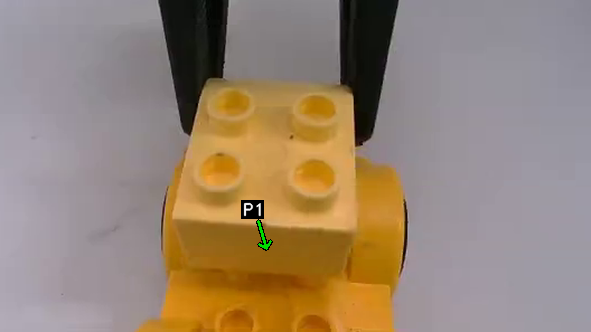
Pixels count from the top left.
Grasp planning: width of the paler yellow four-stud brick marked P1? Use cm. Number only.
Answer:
3.2
